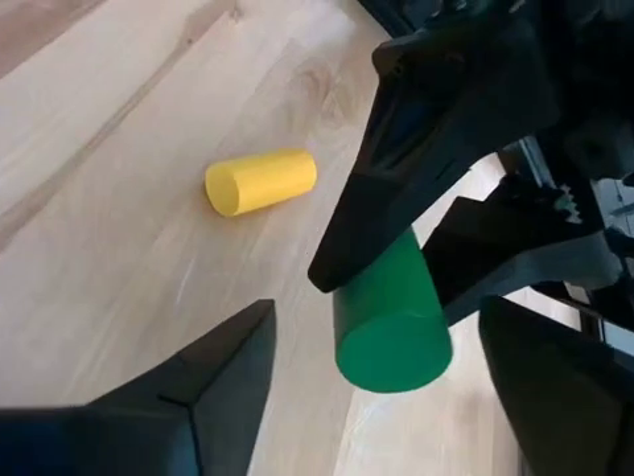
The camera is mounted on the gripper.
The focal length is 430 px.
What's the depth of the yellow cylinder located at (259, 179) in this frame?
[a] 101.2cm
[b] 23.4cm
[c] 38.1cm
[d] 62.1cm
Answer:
b
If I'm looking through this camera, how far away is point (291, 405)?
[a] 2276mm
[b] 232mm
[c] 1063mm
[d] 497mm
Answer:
b
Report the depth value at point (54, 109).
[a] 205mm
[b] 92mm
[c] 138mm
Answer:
a
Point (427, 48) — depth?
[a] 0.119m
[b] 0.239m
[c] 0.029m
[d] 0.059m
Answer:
a
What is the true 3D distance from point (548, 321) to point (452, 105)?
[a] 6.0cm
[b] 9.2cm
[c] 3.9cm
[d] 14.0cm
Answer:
a
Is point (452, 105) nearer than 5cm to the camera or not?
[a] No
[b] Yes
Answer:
a
